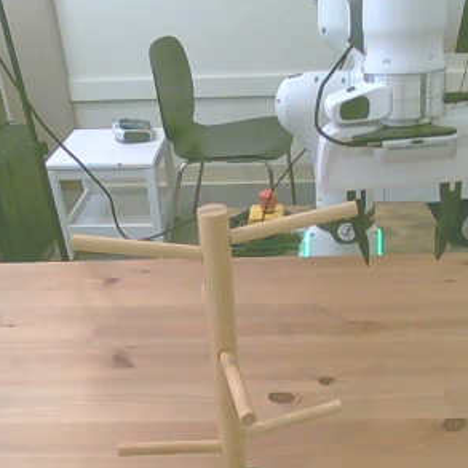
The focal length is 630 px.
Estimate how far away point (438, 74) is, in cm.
64.2
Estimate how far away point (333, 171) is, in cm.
70.7
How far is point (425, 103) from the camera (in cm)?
65.0
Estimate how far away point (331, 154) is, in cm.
69.6
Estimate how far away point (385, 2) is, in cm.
61.7
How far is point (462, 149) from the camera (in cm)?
69.4
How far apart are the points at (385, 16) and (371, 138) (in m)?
0.124
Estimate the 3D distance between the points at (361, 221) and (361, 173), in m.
0.060
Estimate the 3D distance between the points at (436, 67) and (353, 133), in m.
0.106
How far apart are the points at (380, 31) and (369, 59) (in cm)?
3.6
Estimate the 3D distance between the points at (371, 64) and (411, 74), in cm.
4.7
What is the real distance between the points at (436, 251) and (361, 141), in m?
0.169
